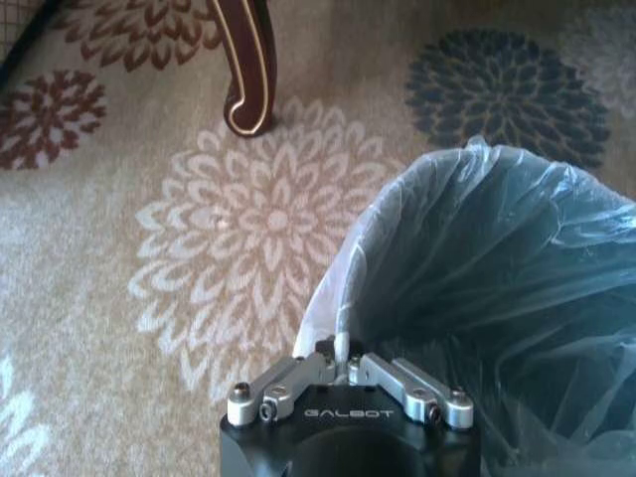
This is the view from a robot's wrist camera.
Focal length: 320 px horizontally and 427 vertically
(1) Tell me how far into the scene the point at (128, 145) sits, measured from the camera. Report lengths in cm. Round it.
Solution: About 61 centimeters.
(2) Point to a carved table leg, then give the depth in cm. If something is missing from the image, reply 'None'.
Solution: (248, 70), 53 centimeters
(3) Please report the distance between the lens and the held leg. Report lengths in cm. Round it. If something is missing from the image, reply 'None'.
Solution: None
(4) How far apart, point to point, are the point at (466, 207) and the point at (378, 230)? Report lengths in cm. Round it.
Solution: About 7 centimeters.
